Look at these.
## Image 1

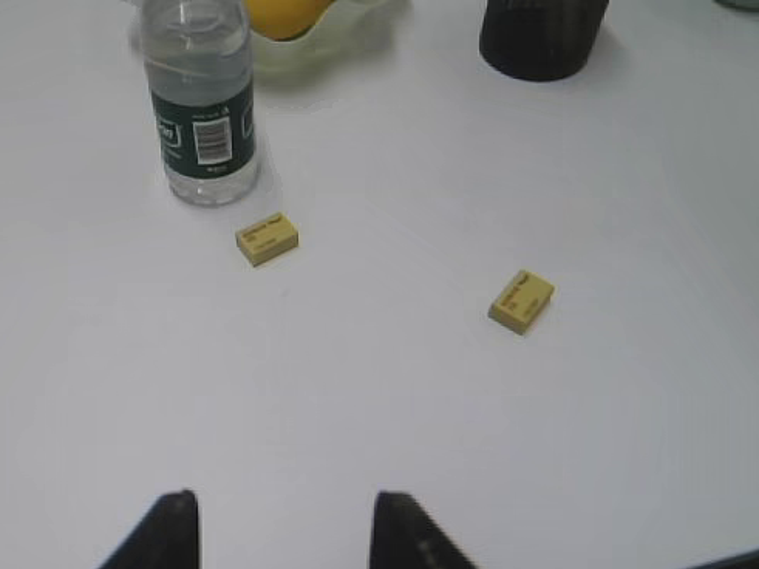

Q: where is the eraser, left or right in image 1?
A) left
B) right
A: A) left
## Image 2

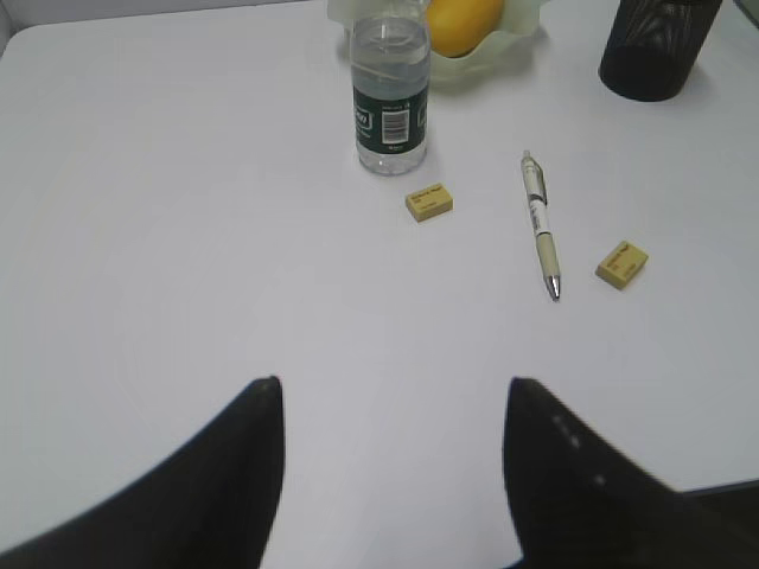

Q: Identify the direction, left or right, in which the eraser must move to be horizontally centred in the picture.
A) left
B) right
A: A) left
